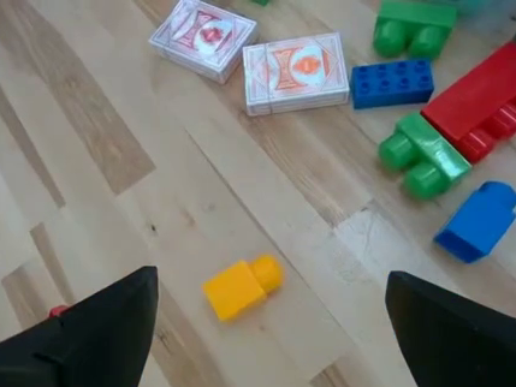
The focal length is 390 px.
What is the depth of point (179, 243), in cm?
34.0
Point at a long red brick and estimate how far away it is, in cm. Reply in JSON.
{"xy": [487, 89], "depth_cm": 30.3}
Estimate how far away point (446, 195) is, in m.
0.31
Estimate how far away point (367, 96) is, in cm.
33.4
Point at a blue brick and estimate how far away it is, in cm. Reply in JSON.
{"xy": [392, 83], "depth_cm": 33.3}
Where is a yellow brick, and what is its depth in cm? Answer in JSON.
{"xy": [242, 289], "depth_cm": 28.7}
